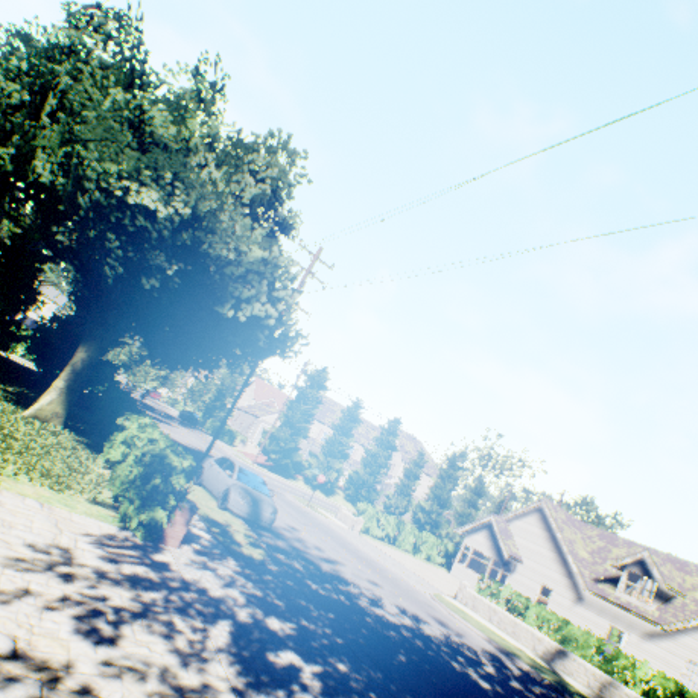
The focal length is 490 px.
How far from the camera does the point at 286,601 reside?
10.1m

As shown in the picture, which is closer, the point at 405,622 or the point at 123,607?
the point at 123,607

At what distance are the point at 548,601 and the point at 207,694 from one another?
29681 millimetres

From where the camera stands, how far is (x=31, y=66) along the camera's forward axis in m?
14.8

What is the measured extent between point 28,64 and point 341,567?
58.3 ft

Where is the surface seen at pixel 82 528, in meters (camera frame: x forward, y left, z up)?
(9.06, 4.91, -3.38)

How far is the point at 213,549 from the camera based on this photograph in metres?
11.3

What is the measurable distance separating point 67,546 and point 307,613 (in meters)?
4.87

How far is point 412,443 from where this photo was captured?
231 ft

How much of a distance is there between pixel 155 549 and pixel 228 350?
10.5 m

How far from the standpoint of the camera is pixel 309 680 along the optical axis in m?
6.83

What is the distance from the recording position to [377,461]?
2135 inches

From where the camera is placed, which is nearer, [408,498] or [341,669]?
[341,669]

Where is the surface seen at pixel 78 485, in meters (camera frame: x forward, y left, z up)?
(11.61, 6.33, -3.29)

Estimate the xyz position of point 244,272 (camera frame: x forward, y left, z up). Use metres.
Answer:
(16.54, 3.36, 2.35)

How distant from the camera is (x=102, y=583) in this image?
7168 millimetres

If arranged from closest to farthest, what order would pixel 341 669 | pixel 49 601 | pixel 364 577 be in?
pixel 49 601, pixel 341 669, pixel 364 577

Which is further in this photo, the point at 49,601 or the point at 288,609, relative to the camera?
the point at 288,609

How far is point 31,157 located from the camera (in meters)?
15.1

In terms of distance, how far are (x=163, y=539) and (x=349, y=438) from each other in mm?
42974

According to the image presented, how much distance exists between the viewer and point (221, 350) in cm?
1951

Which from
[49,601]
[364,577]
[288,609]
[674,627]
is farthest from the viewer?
[674,627]

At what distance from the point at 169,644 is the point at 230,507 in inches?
405
